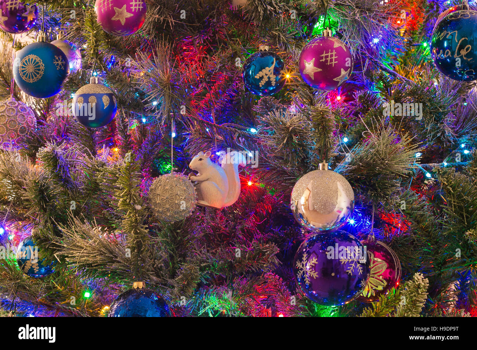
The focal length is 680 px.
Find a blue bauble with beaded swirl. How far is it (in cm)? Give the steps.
Location: (139, 305)
Edge pixels: (111, 305), (167, 305)
Size in the image = 167 − 111 = 56 px
Physical size ≈ 7.3 cm
Distance from the camera = focal length × physical size ÷ size in the image = 680 × 7.3 ÷ 56 = 88.6 cm
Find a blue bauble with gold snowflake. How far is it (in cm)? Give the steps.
Location: (40, 69)
Edge pixels: (36, 97), (43, 38)
Size in the image = √((43 − 36)² + (97 − 38)²) = 59 px
Physical size ≈ 8.7 cm
Distance from the camera = focal length × physical size ÷ size in the image = 680 × 8.7 ÷ 59 = 100.3 cm
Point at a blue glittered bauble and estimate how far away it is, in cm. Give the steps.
Location: (331, 268)
Edge pixels: (293, 265), (368, 270)
Size in the image = √((368 − 293)² + (270 − 265)²) = 75 px
Physical size ≈ 9.9 cm
Distance from the camera = focal length × physical size ÷ size in the image = 680 × 9.9 ÷ 75 = 89.8 cm
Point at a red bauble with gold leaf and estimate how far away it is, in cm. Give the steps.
Location: (380, 270)
Edge pixels: (377, 300), (383, 243)
Size in the image = √((383 − 377)² + (300 − 243)²) = 57 px
Physical size ≈ 8.0 cm
Distance from the camera = focal length × physical size ÷ size in the image = 680 × 8.0 ÷ 57 = 95.4 cm
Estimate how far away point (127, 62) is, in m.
1.019
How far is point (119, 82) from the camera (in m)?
1.015
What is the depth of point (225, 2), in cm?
101.0
